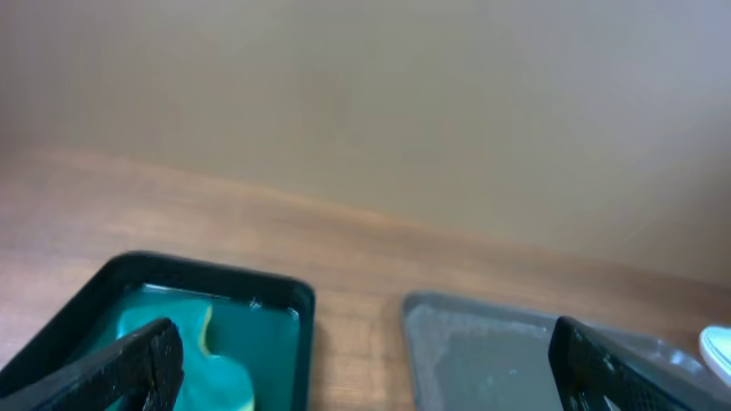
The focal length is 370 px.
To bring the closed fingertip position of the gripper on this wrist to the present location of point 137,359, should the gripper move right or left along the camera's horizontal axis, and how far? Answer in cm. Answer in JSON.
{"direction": "left", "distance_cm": 4.8}

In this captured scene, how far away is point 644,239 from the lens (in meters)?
0.724

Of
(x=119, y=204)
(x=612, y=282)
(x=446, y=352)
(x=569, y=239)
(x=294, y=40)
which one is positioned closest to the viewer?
(x=446, y=352)

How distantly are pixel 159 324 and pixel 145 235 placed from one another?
0.397 metres

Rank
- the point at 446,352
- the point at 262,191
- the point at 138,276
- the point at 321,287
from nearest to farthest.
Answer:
the point at 138,276 < the point at 446,352 < the point at 321,287 < the point at 262,191

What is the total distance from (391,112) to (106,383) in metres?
0.539

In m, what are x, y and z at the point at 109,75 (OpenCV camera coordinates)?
(-0.365, -0.185, 0.519)

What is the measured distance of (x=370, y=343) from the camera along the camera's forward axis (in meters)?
0.372

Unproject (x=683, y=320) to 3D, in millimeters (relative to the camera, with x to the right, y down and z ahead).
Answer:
(517, 185, 599)

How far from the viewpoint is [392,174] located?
2.039 ft

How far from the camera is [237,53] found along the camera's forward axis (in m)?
0.517

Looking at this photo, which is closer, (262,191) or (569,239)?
(262,191)

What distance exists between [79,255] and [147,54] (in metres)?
0.295

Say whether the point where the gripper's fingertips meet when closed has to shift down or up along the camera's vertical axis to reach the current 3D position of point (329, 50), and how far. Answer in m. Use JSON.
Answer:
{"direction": "up", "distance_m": 0.254}

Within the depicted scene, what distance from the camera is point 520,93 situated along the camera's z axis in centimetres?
56.9

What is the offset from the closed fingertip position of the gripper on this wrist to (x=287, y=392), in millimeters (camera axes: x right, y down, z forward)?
(-63, 114, 199)

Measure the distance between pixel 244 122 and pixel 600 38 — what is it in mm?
540

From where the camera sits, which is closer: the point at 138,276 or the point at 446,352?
the point at 138,276

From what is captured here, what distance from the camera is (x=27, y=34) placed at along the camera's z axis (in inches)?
19.26

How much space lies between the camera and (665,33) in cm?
53.6

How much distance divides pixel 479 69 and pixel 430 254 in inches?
11.28

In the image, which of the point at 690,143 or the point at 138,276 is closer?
the point at 138,276

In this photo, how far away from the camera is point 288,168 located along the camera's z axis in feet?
1.980

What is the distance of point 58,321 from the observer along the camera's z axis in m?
0.258

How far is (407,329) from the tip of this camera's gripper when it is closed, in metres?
0.325

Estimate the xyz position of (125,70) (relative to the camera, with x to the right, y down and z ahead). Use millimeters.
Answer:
(-341, -193, 517)

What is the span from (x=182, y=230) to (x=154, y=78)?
0.771 ft
